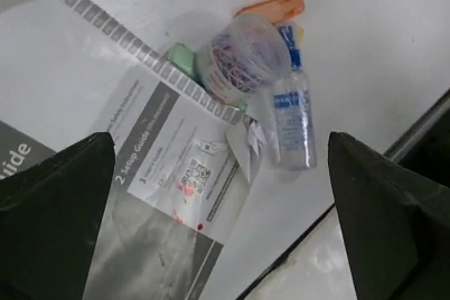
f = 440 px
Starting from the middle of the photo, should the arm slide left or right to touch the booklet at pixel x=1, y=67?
left
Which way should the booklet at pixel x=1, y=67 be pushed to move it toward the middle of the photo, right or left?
right
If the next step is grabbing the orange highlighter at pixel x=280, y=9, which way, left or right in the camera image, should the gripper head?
right
